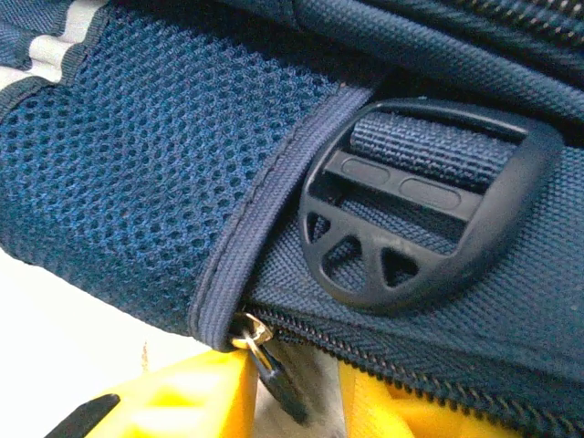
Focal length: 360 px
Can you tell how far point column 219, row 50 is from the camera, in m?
0.084 m.
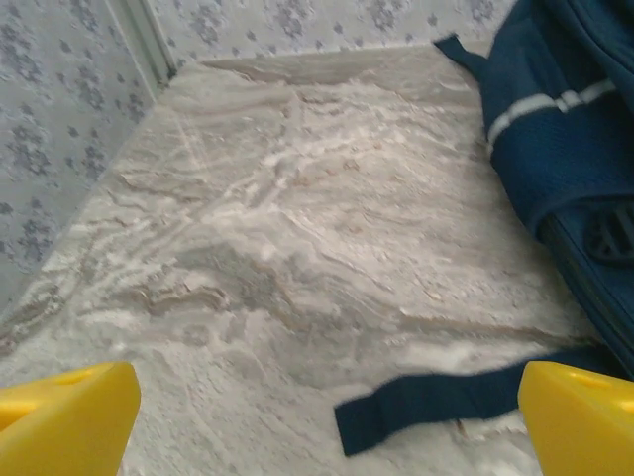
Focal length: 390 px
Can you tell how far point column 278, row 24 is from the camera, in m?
0.516 m.
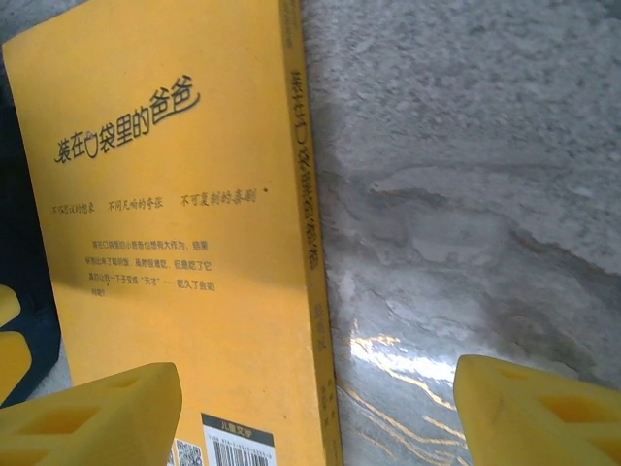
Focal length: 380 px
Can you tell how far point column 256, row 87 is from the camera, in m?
0.109 m.
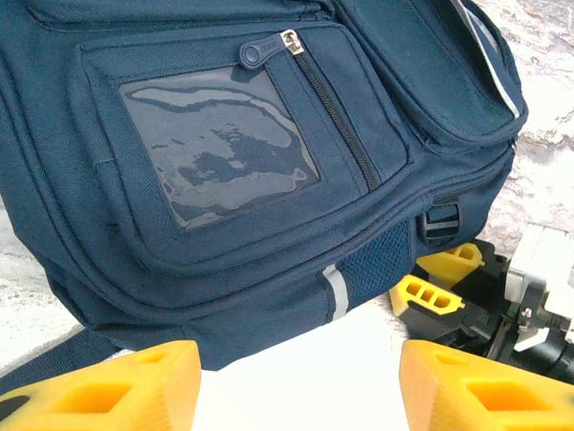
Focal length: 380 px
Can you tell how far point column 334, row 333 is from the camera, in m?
0.300 m.
